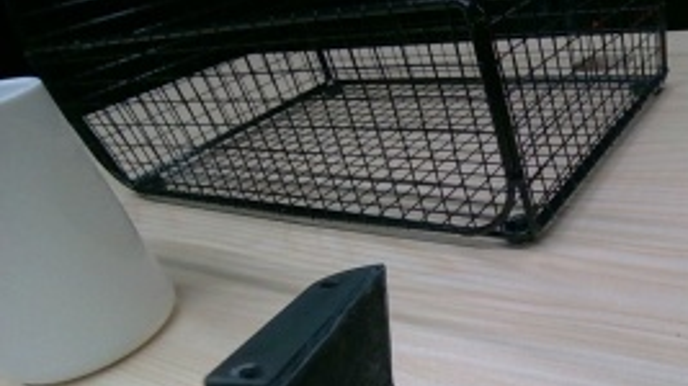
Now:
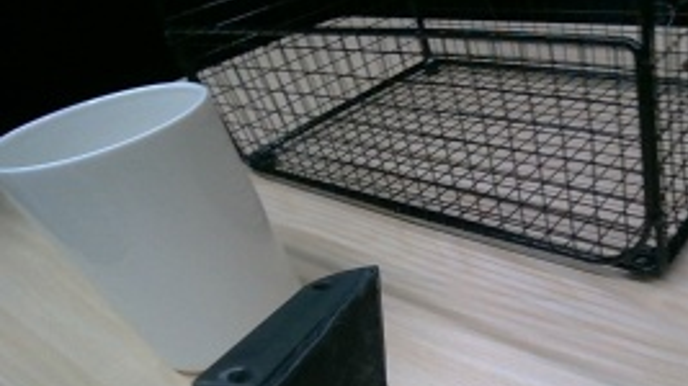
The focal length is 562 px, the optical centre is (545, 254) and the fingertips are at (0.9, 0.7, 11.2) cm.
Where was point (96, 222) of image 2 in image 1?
out of view
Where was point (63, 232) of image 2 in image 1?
out of view
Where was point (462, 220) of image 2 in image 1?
[345, 213]
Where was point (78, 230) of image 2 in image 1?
out of view
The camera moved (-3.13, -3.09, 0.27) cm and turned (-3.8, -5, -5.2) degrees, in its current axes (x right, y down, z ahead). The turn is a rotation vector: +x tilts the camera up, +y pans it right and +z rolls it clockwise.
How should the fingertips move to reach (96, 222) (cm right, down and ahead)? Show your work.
Match in image 1: out of view, so can't triangulate
Depth by eye: about 18.3 cm
Right of the camera: about -14.8 cm
Down from the camera: about -1.0 cm
From the fingertips = (right, down, depth) - fingertips = (-14.8, -1.0, 18.3) - (0.9, 0.7, 11.2) = (-15.7, -1.7, 7.1) cm
Between the fingers? no
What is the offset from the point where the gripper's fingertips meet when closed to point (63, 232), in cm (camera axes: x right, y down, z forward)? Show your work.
Match in image 1: out of view, so can't triangulate
Depth by eye: about 18.5 cm
Right of the camera: about -16.1 cm
Down from the camera: about -0.7 cm
From the fingertips = (right, down, depth) - fingertips = (-16.1, -0.7, 18.5) - (0.9, 0.7, 11.2) = (-17.0, -1.4, 7.3) cm
Between the fingers? no
